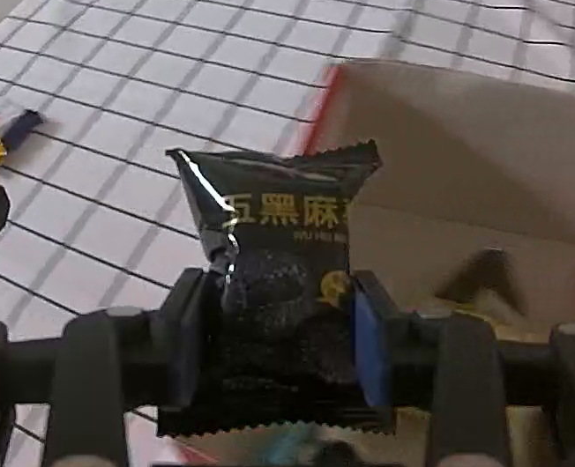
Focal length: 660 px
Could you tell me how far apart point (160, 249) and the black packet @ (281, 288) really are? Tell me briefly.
About 275 mm apart.

